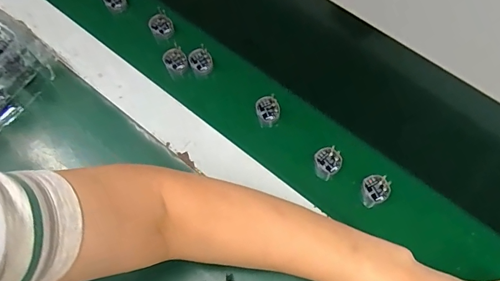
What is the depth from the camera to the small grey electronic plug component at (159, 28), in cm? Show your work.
Opposite edges: (161, 13), (161, 39)
True size across the line of sight ≈ 3.3 cm
Size in the image = 39 - 13 = 26 px
Focal length ≈ 390 px
Depth = focal length · true size / size in the image = 390 · 3.3 / 26 = 49.5 cm
